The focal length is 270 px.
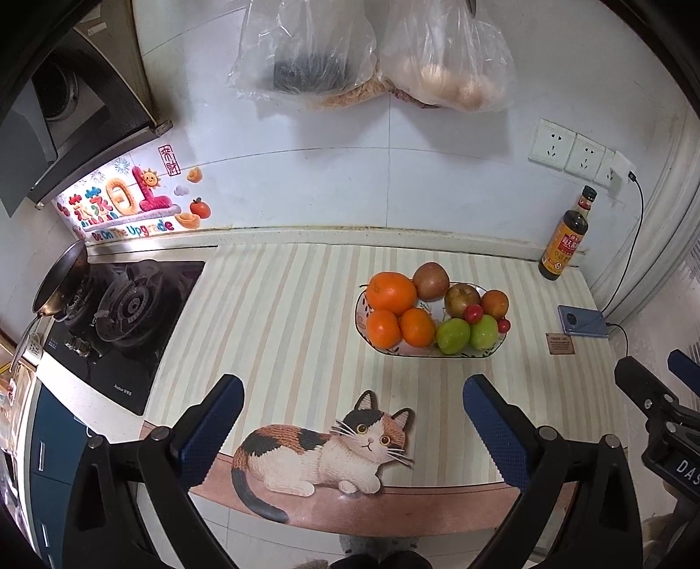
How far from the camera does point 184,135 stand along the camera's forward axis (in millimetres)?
392

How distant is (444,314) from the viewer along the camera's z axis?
1.555 ft

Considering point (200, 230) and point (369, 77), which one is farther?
point (200, 230)

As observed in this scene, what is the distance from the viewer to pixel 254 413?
1.271ft

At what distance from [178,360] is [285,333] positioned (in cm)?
23.4

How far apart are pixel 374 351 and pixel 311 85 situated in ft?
1.347

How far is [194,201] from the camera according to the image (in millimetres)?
536

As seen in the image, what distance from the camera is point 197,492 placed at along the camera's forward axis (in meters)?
0.298

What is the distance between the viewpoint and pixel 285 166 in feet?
1.513

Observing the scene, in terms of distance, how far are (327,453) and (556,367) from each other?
1.449 ft

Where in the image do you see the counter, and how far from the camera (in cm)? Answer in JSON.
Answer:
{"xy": [279, 332], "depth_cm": 47.7}

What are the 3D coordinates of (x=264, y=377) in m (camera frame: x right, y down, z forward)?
(-0.148, 0.136, 0.425)

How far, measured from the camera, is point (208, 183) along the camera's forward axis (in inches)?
19.45

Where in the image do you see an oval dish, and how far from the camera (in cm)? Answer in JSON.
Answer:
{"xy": [481, 350], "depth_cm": 40.8}

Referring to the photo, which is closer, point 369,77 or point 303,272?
point 369,77

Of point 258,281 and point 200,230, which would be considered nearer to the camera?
point 258,281

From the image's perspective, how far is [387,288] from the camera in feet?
1.408

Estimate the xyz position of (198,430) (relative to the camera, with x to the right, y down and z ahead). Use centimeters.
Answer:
(-5.1, 4.4, 7.0)

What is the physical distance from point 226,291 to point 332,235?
266 mm
